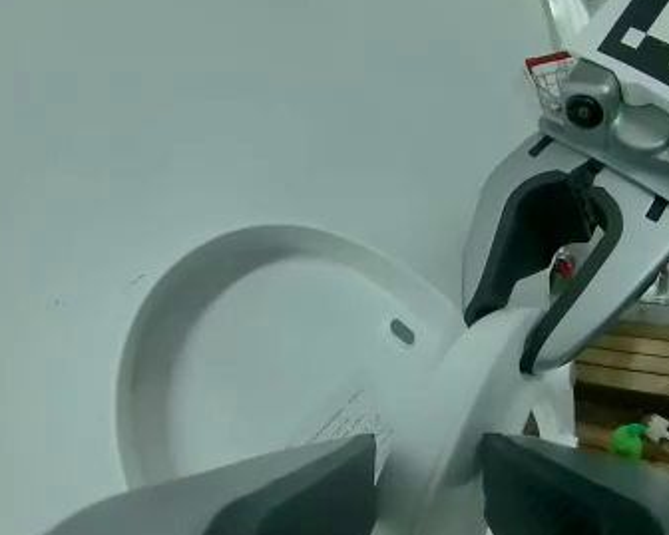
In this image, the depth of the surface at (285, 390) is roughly 26.1 centimeters.
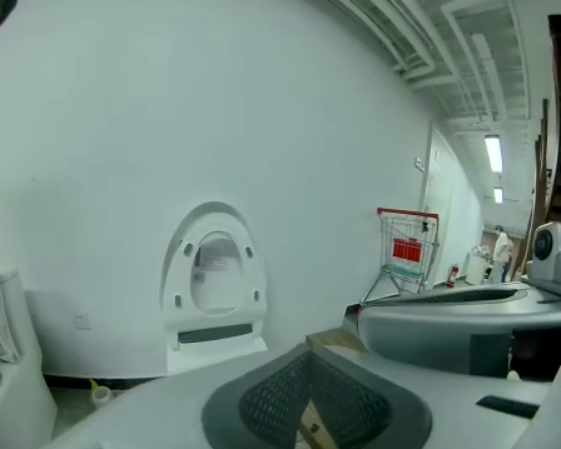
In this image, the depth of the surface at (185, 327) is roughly 62.4 centimeters.
